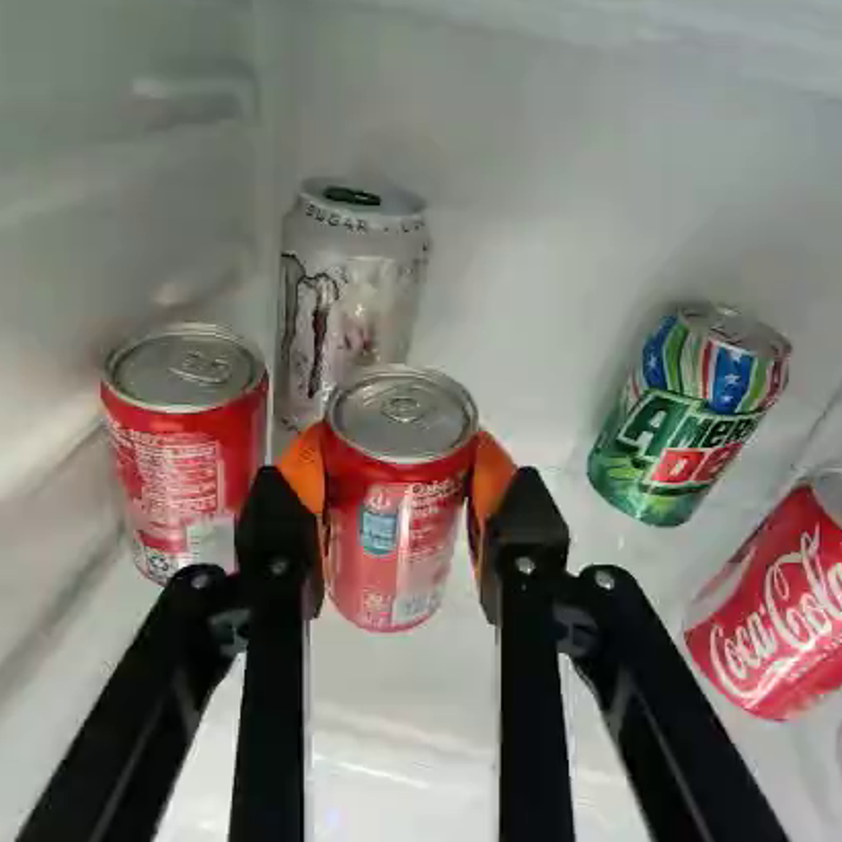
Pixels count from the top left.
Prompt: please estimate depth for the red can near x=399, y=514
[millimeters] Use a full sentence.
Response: The red can near x=399, y=514 has a depth from the camera of 128 mm.

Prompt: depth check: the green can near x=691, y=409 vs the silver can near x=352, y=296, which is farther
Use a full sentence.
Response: In this photo, of the green can near x=691, y=409 and the silver can near x=352, y=296, the more distant one is the green can.

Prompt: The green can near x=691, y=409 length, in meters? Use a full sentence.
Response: In the real world, the longest dimension of the green can near x=691, y=409 is about 0.125 m.

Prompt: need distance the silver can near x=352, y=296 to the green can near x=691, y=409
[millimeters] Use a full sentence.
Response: The estimated distance from the green can near x=691, y=409 to the silver can near x=352, y=296 is 178 mm.

